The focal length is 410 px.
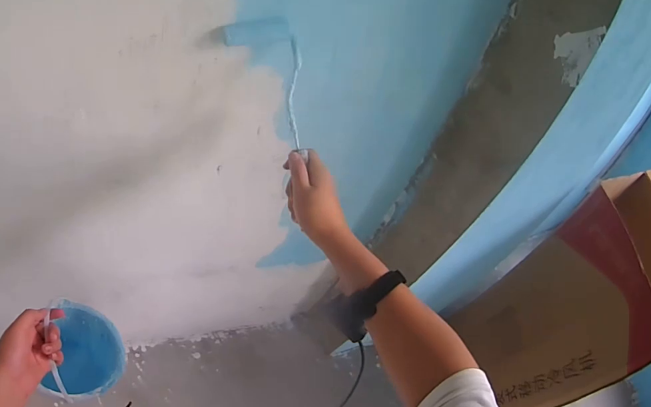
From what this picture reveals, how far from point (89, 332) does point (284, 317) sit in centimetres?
110.3

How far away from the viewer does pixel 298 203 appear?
52.1 cm

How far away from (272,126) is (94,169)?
12.48 inches

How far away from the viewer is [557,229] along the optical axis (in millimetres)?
1363

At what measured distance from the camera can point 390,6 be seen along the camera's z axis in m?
0.596

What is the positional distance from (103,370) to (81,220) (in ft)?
1.030

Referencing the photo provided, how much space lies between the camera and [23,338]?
0.378 metres

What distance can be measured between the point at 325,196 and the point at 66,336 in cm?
50.7

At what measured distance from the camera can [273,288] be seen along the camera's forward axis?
1330mm

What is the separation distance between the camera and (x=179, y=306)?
123.6 cm

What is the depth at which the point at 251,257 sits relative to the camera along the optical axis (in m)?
1.077

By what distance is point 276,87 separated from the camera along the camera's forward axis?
62.3cm

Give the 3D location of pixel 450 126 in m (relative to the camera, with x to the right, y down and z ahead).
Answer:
(0.288, -0.159, 0.894)

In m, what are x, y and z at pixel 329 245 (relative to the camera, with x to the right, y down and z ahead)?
(0.006, 0.052, 0.509)

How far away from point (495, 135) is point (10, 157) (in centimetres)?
87.7

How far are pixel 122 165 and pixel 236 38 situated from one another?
0.304m

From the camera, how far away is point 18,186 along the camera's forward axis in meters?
0.568

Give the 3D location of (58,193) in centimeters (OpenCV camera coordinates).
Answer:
(-47.5, -0.4, 62.9)
